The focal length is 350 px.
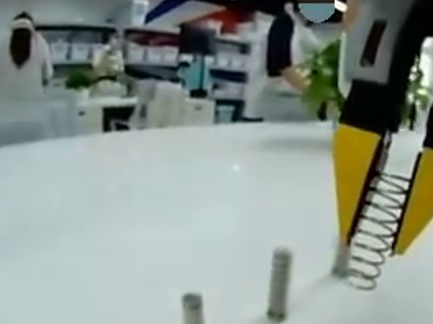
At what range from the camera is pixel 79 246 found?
362mm

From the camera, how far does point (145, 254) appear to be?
1.143 ft

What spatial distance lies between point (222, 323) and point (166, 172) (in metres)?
0.46

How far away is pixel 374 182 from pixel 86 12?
488.6 cm

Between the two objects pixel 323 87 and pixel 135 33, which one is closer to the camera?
pixel 323 87

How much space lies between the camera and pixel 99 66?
378.2cm

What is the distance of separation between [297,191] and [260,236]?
0.20 metres

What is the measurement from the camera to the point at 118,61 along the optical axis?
146.18 inches

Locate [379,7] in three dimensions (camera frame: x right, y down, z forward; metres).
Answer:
(0.072, -0.076, 0.140)

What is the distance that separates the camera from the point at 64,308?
0.25 meters

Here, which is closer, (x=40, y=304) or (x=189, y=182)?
(x=40, y=304)

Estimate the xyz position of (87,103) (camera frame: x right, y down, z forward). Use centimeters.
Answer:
(-113.2, -50.1, 282.9)

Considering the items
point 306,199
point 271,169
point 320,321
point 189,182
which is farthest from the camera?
point 271,169

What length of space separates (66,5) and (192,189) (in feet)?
14.85

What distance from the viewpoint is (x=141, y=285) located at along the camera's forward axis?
0.29 meters

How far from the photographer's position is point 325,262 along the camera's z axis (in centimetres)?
33.1

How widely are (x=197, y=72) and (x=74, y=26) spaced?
182.3 centimetres

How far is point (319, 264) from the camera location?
32.9 cm

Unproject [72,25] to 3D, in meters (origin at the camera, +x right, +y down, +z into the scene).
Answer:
(-1.989, -1.763, 4.050)

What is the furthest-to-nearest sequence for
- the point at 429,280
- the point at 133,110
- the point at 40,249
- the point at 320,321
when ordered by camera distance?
the point at 133,110
the point at 40,249
the point at 429,280
the point at 320,321

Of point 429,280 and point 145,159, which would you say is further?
point 145,159

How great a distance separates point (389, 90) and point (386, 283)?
228mm

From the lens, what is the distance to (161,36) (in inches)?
180.39
